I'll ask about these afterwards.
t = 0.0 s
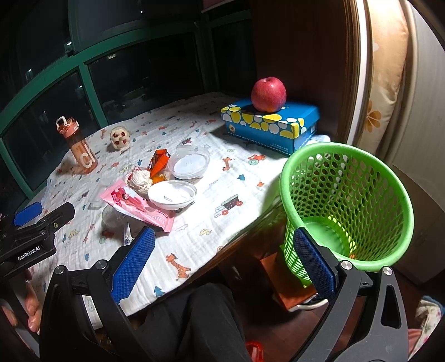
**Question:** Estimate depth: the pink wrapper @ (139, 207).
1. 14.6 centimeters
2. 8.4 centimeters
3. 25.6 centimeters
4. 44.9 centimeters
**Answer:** 3.

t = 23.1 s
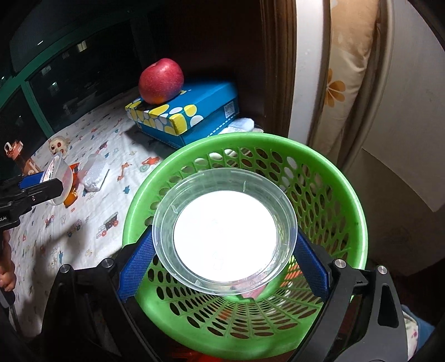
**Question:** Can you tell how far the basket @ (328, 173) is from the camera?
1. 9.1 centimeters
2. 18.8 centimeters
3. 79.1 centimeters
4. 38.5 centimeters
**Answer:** 2.

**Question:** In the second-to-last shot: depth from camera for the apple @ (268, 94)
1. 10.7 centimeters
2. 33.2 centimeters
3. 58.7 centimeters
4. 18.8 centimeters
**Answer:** 2.

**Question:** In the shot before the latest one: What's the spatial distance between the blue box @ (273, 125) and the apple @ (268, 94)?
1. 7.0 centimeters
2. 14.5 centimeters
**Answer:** 1.

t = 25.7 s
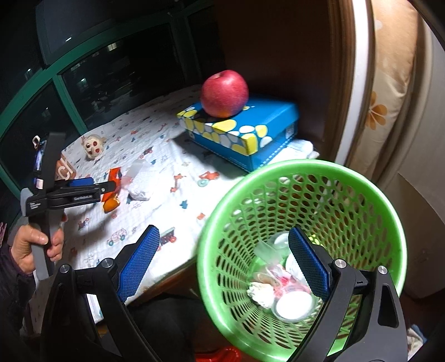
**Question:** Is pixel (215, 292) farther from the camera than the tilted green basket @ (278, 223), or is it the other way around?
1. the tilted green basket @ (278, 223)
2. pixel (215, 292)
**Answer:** 1.

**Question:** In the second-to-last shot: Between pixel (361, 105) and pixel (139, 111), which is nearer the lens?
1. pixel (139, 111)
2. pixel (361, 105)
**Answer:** 1.

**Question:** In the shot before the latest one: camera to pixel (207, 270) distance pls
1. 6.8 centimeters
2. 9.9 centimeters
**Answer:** 2.

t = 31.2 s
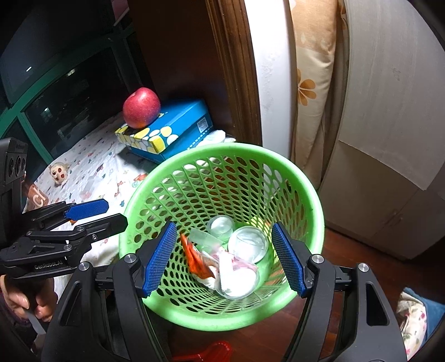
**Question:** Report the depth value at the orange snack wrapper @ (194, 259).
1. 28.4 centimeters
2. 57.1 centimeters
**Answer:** 1.

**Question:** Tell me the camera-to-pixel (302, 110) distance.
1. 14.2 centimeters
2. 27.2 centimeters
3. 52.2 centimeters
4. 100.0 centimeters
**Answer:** 3.

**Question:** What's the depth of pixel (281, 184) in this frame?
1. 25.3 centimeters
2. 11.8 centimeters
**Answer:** 1.

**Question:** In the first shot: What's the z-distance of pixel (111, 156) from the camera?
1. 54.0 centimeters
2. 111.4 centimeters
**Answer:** 1.

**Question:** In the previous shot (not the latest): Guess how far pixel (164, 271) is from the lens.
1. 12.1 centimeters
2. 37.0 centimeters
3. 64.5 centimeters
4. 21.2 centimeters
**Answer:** 4.

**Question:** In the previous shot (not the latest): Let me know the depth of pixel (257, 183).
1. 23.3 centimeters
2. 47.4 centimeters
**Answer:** 1.

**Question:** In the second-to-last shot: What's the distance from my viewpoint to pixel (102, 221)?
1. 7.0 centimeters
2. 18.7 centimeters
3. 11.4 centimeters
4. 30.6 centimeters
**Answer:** 4.

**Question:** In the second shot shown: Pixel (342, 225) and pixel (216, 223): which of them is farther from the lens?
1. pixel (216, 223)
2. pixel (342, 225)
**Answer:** 2.

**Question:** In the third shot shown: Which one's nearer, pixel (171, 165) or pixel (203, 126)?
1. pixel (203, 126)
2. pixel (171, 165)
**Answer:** 1.

